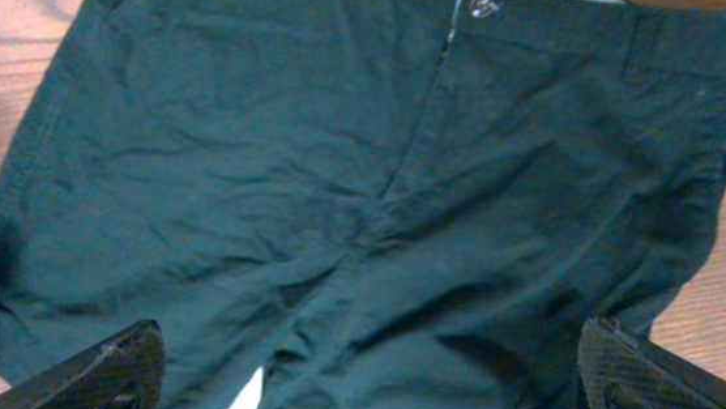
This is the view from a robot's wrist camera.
Give me the depth of the surface at (515, 213). -> The surface at (515, 213) has a depth from the camera of 0.313 m.
What distance is the surface at (197, 254) from the camera at? -> The image puts the surface at (197, 254) at a depth of 0.350 m.
Camera-to-surface at (277, 225) range? -> The z-distance from the camera to the surface at (277, 225) is 0.339 m.
Tell me the distance from the viewpoint to the surface at (405, 322). -> The depth of the surface at (405, 322) is 0.327 m.
Tell me the distance from the viewpoint to the surface at (0, 213). -> In camera coordinates, the surface at (0, 213) has a depth of 0.372 m.
